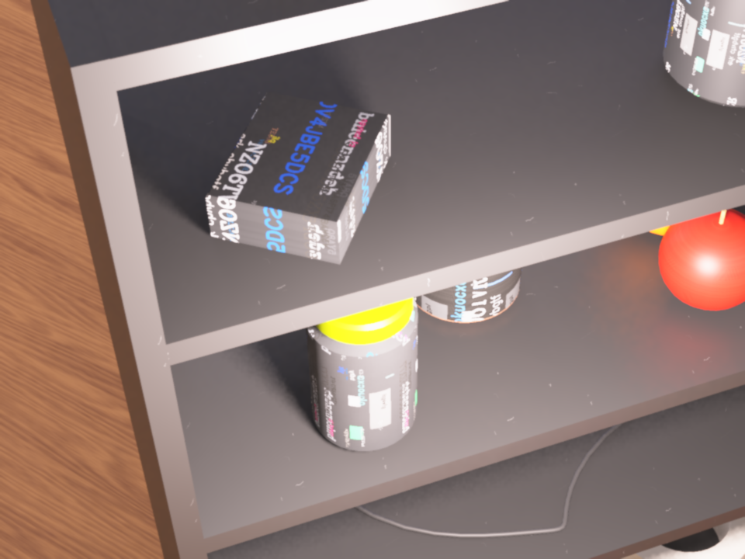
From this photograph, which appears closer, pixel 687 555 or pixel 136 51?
pixel 136 51

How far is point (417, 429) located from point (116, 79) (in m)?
0.344

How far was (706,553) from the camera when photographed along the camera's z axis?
104.2cm

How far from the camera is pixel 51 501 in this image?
1.160 m

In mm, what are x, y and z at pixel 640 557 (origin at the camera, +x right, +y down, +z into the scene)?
(207, 215, 1040)

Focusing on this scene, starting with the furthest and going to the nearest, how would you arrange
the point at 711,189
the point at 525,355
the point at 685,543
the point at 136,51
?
the point at 685,543, the point at 525,355, the point at 711,189, the point at 136,51

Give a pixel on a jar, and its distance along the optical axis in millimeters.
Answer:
[365, 376], 718 millimeters

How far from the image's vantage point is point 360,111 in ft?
2.251

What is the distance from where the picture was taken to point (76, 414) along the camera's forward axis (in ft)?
4.017

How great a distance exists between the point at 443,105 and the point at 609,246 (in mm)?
205

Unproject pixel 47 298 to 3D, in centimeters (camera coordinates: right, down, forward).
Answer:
(-32.0, 1.9, 132.4)

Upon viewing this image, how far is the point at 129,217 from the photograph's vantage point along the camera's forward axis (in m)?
0.556

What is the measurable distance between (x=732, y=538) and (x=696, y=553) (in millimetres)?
33

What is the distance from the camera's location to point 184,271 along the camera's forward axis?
25.57 inches

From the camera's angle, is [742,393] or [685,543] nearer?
[742,393]

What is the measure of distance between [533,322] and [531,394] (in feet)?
0.187

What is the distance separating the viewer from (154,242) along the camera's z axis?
2.176 ft

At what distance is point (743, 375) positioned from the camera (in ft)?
2.671
